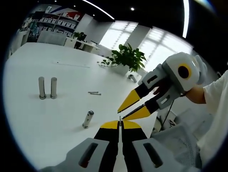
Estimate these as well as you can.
Measured from the camera, the point at <66, 76> is 288 mm away.
Given the point at <125, 24> and the point at <54, 90>, the farther one from the lens is the point at <125, 24>.
Straight-line distance, the point at <155, 98> to the point at <80, 89>: 272 mm.
The camera is separated from the point at <155, 98> by 126 mm.
The camera is separated from the point at <163, 37> by 1866 mm.
